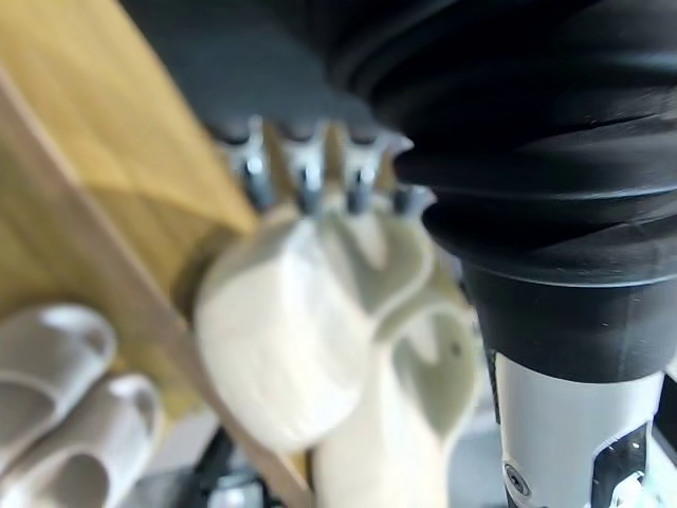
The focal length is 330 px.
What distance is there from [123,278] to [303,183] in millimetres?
77

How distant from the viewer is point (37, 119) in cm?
10.0

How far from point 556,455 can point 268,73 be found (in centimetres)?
11.9

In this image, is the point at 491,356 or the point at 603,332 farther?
the point at 491,356

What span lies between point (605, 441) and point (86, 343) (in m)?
0.47

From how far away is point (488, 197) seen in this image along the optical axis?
0.221 ft

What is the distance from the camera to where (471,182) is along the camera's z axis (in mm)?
62

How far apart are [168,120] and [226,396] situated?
112mm

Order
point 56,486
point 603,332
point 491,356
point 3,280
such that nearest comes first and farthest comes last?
point 603,332 → point 491,356 → point 56,486 → point 3,280

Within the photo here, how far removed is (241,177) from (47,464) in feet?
1.08

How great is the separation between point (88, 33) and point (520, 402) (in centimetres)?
18.8

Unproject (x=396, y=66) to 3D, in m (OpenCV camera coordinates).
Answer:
(0.009, -0.039, 0.062)

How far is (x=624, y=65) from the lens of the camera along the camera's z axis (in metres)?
0.05

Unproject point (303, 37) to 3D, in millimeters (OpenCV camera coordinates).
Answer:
(-9, -47, 67)

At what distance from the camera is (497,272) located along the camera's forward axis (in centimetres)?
6.9

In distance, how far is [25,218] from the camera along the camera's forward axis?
37.6cm

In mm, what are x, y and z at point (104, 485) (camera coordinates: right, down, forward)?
(-228, 200, 311)

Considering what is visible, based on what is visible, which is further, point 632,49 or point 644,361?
point 644,361

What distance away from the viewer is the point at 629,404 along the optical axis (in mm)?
75

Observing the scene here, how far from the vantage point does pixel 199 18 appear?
0.07 metres

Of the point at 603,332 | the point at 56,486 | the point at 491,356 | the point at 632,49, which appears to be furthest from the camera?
the point at 56,486

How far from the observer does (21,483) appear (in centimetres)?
26.7

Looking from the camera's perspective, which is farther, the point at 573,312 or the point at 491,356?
the point at 491,356
